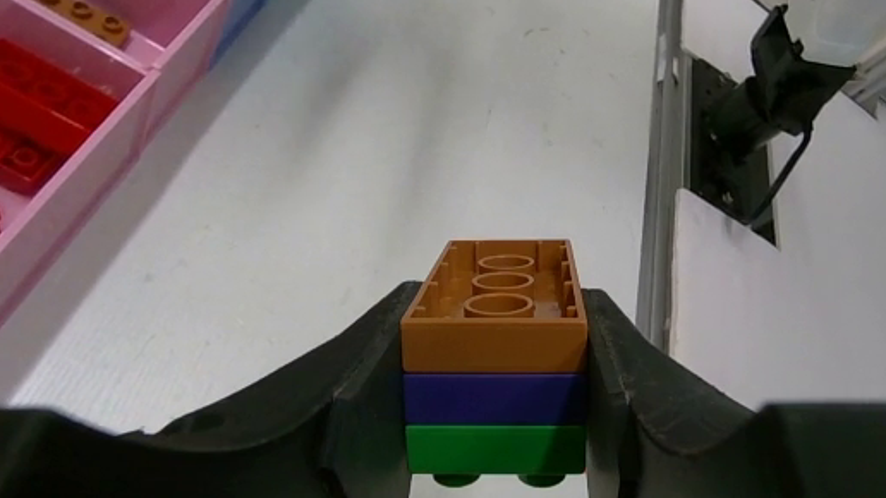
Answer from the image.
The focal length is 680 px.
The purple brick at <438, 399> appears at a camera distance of 5 in.
